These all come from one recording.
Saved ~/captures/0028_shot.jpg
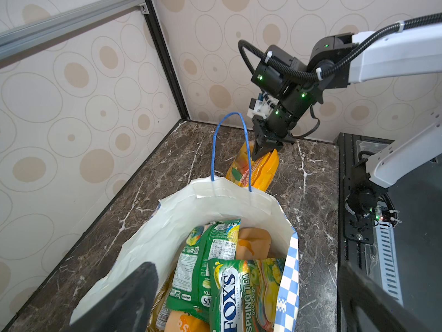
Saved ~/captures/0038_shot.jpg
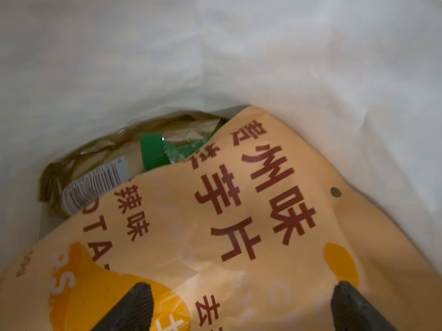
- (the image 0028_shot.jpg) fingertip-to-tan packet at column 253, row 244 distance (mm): 291
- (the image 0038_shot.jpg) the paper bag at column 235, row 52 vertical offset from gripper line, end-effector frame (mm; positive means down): -84
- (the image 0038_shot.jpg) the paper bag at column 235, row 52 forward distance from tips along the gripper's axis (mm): 69
